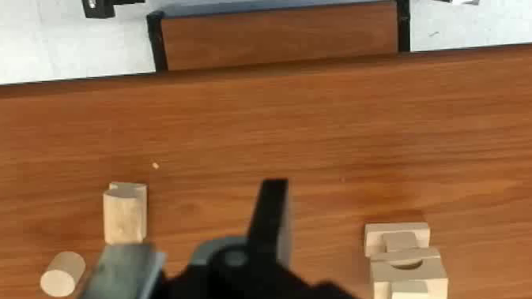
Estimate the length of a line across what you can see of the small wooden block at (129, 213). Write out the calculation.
Physical size ≈ 3.6 cm
Edges: (103, 213), (146, 213)
Apparent size = 146 − 103 = 43 px
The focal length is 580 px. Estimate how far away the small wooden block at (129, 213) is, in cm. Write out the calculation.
Distance = focal length × physical size / apparent size = 580 × 3.6 / 43 = 48.6 cm
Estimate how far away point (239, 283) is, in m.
0.10
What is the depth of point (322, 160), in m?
0.53
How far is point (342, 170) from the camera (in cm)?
53.6
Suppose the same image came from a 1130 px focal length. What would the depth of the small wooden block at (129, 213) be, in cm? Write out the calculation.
Distance = focal length × physical size / apparent size = 1130 × 3.6 / 43 = 94.6 cm
